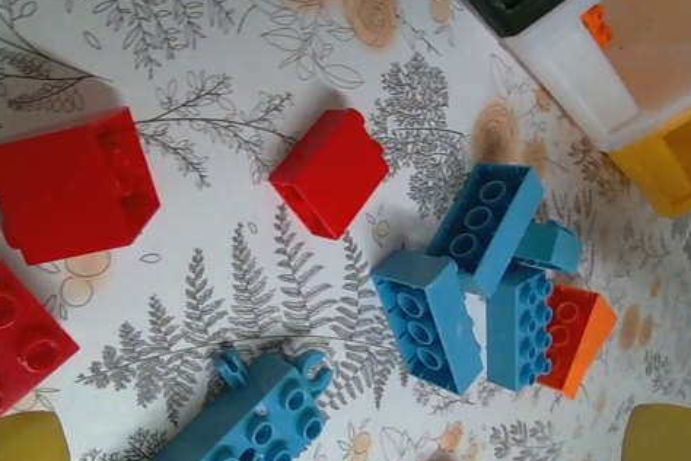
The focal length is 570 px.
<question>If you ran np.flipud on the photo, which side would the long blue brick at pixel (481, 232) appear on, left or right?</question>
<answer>right</answer>
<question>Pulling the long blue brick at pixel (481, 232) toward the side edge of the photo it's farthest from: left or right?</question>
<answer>left</answer>
